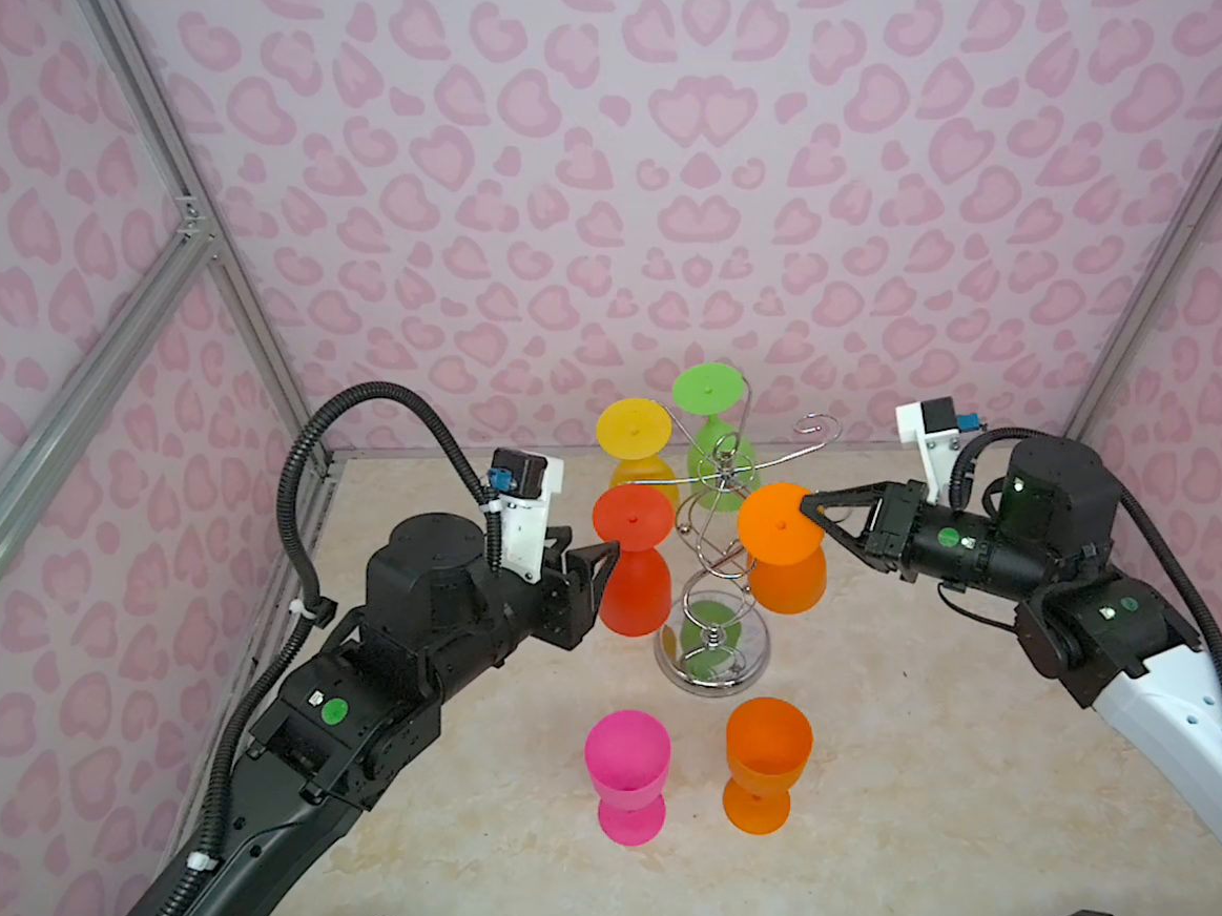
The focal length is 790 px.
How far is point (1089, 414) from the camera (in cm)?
119.3
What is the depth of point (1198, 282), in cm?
98.6
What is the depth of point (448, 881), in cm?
83.3
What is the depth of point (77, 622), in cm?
77.6
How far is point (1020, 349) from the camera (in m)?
1.129
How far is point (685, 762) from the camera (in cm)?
91.3
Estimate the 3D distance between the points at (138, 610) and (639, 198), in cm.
74.3
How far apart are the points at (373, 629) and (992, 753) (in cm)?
74.9
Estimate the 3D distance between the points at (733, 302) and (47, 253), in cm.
75.5
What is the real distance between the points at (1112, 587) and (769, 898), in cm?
49.1
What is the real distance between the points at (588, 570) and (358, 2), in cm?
65.6
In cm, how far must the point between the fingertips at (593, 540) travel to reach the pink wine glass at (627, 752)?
28.2
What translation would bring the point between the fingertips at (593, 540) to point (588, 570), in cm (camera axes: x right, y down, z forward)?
0.3, 2.0, -8.0
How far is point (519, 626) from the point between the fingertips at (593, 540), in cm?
13.1
